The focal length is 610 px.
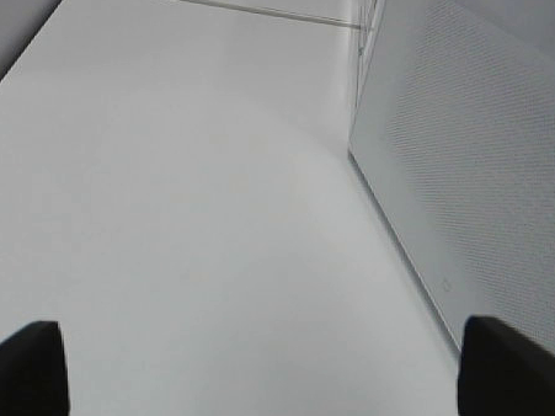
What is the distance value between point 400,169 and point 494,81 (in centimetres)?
13.5

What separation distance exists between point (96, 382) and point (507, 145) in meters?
0.285

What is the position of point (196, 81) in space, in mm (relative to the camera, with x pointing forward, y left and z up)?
(602, 81, 125)

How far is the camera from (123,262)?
1.471 ft

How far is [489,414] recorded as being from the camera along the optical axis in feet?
0.359

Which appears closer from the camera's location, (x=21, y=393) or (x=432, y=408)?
(x=21, y=393)

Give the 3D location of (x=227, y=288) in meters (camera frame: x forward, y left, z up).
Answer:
(0.441, 0.037, -0.059)

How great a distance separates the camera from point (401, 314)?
440mm

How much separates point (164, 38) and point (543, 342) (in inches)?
18.99

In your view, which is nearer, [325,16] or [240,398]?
[240,398]

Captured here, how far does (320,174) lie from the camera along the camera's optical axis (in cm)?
53.0

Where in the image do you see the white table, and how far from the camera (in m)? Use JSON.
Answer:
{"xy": [183, 184], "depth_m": 0.507}

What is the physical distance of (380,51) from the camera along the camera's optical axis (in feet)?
1.525

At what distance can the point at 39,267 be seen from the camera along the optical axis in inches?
17.25

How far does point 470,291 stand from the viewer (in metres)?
0.398

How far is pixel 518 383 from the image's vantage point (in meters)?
0.099

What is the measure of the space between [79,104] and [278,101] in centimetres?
18.8

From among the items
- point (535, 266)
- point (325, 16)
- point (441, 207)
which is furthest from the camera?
point (325, 16)
